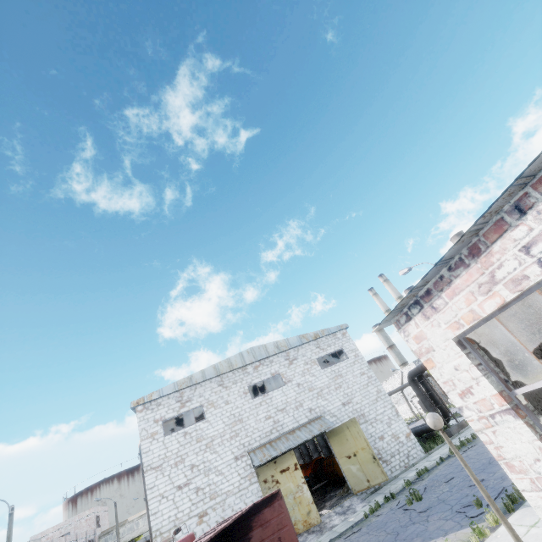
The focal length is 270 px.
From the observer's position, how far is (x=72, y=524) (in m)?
53.3

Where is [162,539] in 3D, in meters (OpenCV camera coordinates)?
(-6.17, 15.24, 15.36)

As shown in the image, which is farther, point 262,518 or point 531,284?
point 262,518

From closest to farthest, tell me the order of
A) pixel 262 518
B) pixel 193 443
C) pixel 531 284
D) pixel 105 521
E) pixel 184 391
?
1. pixel 531 284
2. pixel 262 518
3. pixel 193 443
4. pixel 184 391
5. pixel 105 521

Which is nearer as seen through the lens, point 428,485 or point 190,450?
point 428,485

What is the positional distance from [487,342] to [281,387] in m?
19.4

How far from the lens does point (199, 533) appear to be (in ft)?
51.7

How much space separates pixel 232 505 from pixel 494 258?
2065cm

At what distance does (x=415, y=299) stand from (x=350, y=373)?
21.5 meters

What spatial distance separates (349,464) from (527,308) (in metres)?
18.6

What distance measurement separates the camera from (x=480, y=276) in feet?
10.4

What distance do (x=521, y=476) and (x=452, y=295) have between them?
226cm

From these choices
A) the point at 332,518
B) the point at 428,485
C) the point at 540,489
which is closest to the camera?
the point at 540,489

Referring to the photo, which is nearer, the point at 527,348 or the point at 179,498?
the point at 527,348

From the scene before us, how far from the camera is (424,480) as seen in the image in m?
15.1

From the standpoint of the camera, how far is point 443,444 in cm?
2036

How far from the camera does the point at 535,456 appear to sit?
306 cm

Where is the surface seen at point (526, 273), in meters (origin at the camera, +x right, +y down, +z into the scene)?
(2.60, 0.02, 2.76)

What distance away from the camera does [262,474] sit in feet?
58.4

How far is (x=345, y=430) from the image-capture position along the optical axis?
19.3 metres

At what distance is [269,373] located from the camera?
22234 mm

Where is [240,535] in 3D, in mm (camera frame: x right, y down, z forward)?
(-1219, 10735, 10992)

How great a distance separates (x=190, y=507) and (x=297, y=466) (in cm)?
691
